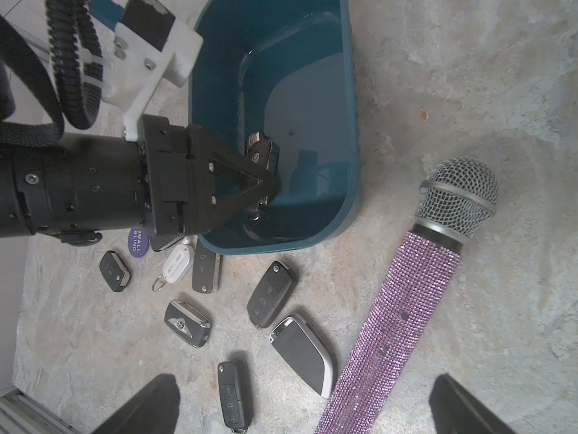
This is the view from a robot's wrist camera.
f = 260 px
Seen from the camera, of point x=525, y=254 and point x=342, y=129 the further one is point x=342, y=129.
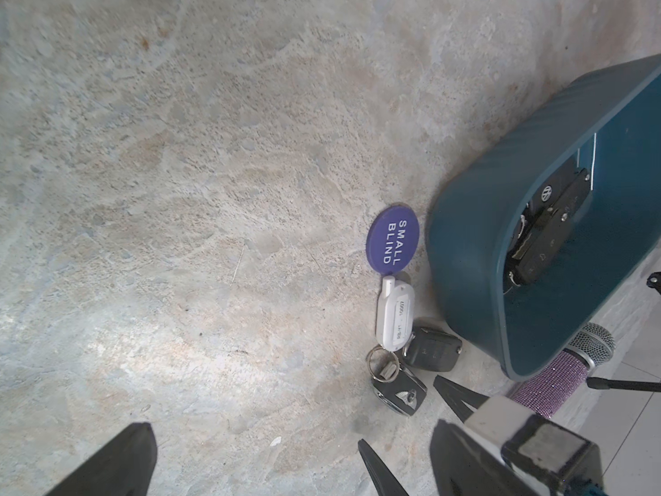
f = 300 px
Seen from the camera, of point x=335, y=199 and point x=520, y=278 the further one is point x=520, y=278.
